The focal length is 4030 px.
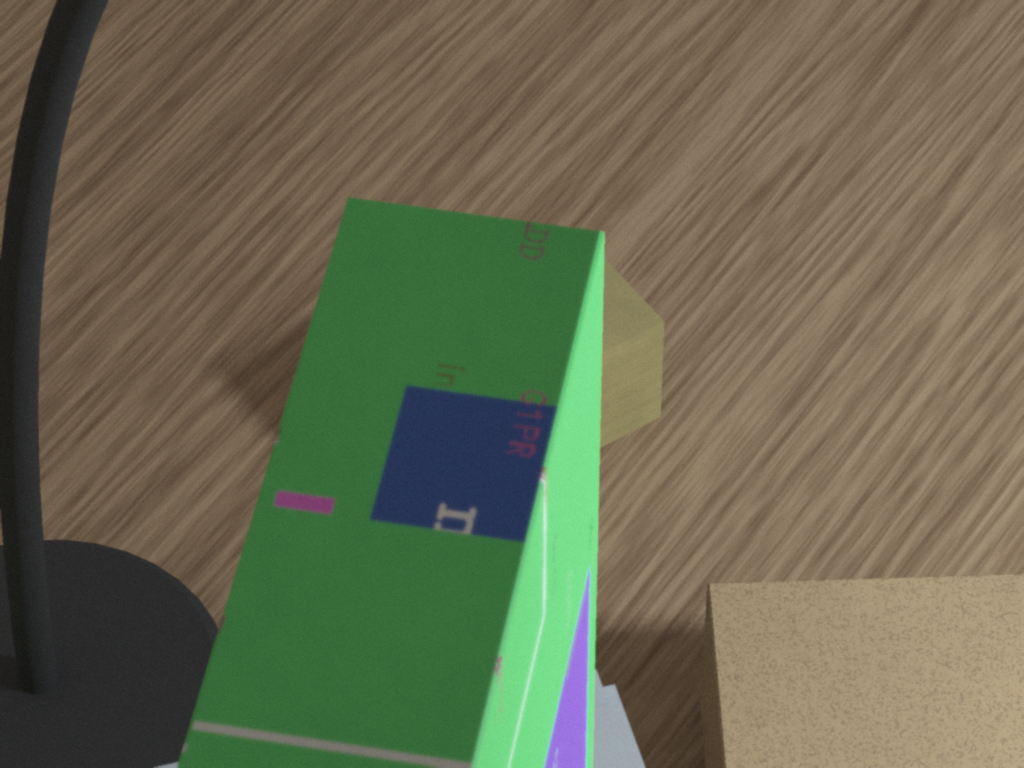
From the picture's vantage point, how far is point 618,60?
169.7 cm

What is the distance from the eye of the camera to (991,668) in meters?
1.39

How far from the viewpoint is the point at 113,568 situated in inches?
58.76

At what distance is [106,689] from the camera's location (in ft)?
4.78

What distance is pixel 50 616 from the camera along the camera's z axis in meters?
1.48

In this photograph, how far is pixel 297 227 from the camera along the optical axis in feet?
5.36

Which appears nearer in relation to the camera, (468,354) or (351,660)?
(351,660)

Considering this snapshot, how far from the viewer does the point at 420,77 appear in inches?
66.54

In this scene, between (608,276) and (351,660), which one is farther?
(608,276)

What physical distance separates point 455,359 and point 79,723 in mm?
682

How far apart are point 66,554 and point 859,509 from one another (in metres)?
0.30

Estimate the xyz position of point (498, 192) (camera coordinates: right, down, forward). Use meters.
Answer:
(-0.006, -0.078, 1.646)

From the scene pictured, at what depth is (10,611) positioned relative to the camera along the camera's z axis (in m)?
1.42

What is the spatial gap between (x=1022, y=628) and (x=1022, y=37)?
383 mm

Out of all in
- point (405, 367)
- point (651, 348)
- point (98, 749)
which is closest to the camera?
point (405, 367)

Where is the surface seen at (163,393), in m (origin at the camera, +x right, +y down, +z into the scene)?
(-0.136, 0.004, 1.573)

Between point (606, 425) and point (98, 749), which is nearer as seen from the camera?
point (98, 749)

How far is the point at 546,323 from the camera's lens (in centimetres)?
79.7

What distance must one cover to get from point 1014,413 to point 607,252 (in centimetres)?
17.9

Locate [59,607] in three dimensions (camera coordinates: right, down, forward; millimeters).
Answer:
(-166, 82, 1480)

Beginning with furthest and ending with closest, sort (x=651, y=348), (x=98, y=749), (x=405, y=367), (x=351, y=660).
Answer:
(x=651, y=348), (x=98, y=749), (x=405, y=367), (x=351, y=660)

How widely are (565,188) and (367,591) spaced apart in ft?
2.97

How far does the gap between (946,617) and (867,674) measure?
38 mm
